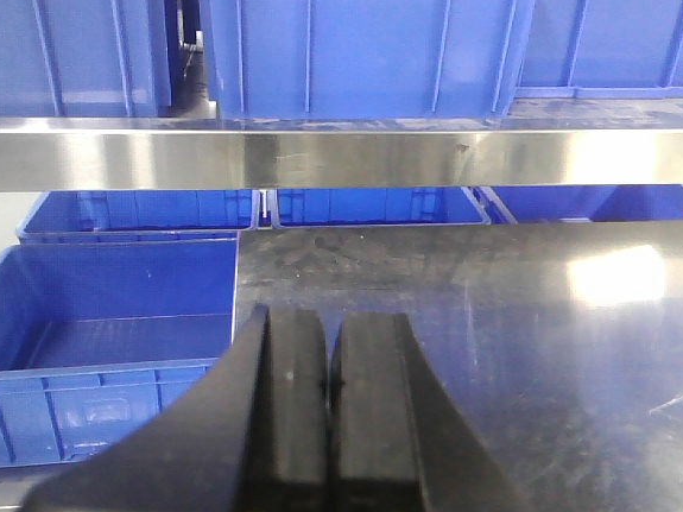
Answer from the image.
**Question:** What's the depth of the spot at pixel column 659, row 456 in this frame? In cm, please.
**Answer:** The camera is 37.6 cm from the spot at pixel column 659, row 456.

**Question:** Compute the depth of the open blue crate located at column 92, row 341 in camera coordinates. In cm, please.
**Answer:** It's roughly 109.8 cm from the lens.

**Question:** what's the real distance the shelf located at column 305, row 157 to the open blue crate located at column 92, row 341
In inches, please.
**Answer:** Best guess: 29.2 in.

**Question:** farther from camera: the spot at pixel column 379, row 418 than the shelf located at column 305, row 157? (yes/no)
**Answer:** no

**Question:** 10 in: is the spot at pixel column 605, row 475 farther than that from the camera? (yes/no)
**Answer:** yes

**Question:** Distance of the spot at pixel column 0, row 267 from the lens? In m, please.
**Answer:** I'd estimate 0.987 m.

